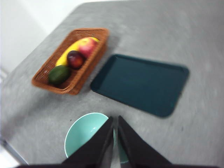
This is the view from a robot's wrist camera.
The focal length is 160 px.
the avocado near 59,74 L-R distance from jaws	0.19 metres to the left
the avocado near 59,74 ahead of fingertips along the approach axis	0.40 metres
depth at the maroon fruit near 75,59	0.54 metres
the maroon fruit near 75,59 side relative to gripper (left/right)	Left
